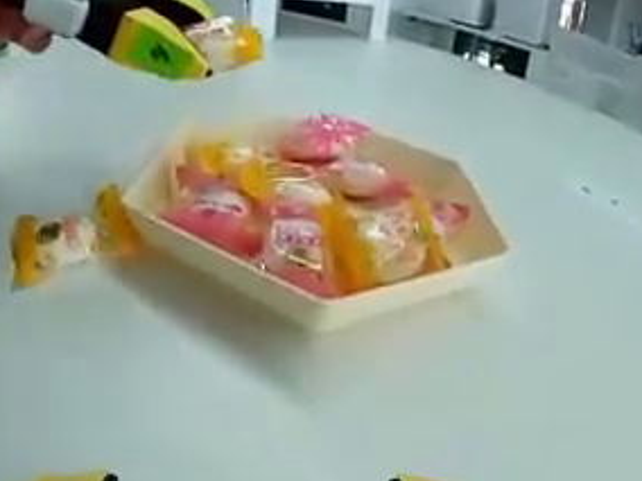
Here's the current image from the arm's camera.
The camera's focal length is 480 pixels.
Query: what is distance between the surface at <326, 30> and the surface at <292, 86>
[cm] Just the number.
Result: 61.6
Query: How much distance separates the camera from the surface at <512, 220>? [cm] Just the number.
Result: 33.9
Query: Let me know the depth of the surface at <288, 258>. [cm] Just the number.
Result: 20.8
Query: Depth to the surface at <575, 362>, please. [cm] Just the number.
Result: 21.5
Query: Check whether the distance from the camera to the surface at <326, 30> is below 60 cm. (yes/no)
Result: No
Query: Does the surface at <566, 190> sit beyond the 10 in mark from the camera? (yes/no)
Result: Yes
